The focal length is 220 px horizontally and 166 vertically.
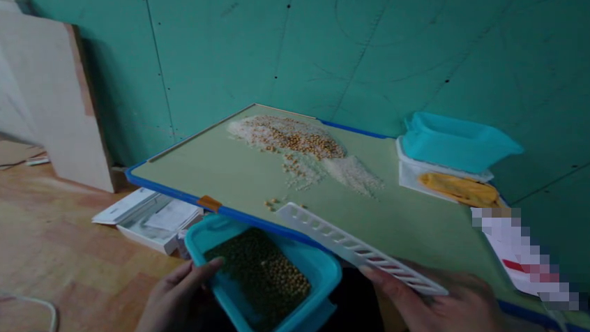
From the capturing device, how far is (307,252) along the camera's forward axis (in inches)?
14.09

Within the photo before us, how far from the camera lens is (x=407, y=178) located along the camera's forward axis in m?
0.46

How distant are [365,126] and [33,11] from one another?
115.9 cm

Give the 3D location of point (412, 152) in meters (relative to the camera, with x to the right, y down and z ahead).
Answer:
(0.278, -0.046, 0.524)

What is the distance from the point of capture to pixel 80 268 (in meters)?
0.90

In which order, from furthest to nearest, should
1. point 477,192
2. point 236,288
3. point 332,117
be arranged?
1. point 332,117
2. point 477,192
3. point 236,288

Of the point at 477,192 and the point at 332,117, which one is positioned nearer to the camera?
the point at 477,192

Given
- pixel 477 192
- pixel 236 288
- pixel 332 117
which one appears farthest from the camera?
pixel 332 117

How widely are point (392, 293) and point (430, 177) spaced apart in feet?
1.09

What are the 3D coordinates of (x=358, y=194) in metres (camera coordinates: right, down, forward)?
(0.112, 0.062, 0.399)

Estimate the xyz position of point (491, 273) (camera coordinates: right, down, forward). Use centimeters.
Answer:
(25.4, 18.0, 31.9)

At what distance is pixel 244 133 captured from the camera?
1.598ft

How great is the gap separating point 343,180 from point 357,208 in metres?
0.07

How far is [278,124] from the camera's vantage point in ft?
1.75

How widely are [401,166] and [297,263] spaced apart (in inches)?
12.92

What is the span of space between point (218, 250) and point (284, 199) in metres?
0.17

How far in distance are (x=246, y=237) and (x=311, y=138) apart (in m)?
0.30

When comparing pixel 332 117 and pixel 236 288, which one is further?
pixel 332 117

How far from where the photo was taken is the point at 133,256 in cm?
98.2

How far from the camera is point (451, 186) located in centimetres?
45.4

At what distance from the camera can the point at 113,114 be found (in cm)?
94.9

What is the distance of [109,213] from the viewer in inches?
39.68
